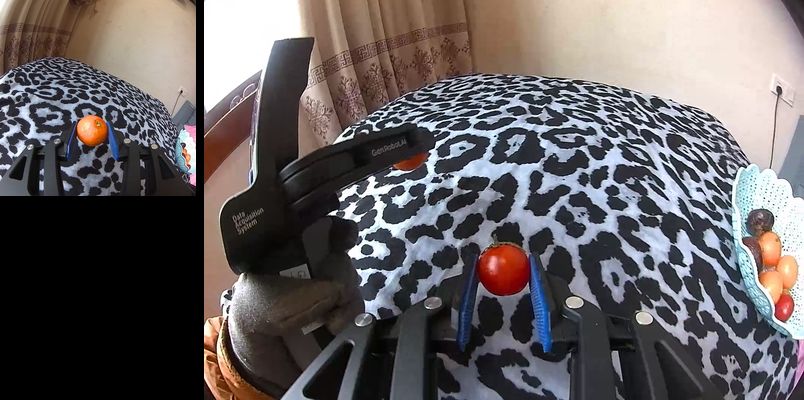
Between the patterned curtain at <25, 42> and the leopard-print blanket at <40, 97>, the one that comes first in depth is the leopard-print blanket.
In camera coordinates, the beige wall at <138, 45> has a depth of 30.8 inches.
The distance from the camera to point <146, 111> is 13.4 inches.
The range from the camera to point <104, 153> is 6.1 inches.
